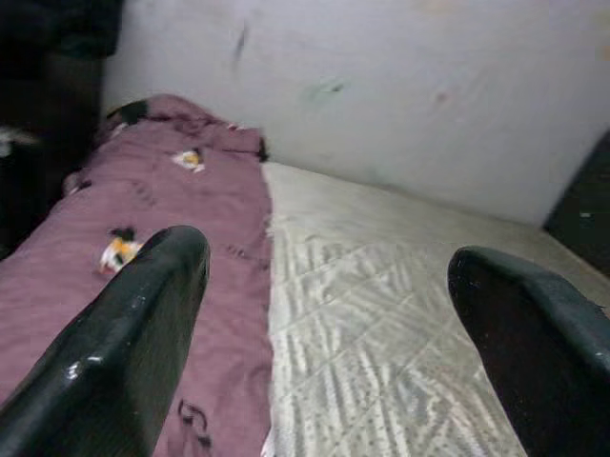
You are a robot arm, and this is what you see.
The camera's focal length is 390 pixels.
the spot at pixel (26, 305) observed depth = 0.509 metres.
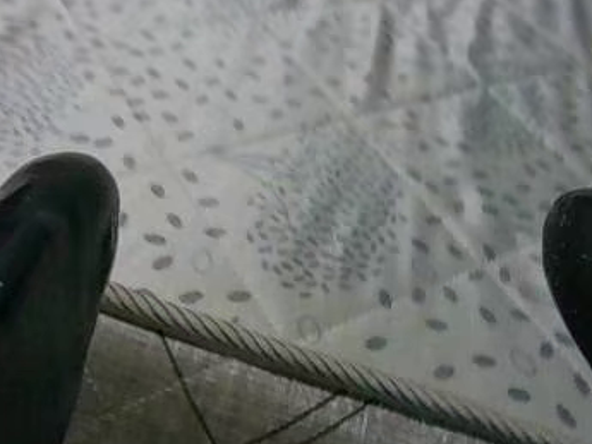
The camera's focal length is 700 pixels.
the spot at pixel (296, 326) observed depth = 0.259 metres.
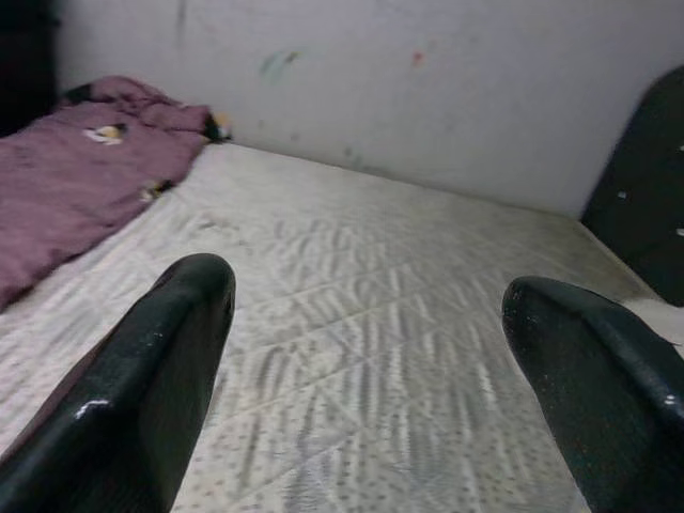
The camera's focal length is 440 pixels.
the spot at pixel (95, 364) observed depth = 0.061 metres.
